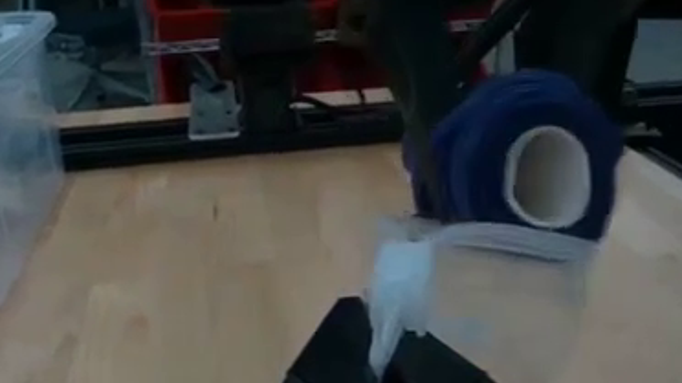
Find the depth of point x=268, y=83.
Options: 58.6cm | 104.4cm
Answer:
58.6cm
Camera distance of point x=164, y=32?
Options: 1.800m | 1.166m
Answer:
1.800m
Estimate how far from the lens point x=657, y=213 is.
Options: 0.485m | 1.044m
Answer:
0.485m
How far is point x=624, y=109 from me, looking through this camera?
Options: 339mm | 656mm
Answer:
656mm
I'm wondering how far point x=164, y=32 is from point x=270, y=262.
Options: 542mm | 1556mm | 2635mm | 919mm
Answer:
1556mm
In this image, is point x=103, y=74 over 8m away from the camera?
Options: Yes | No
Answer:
No
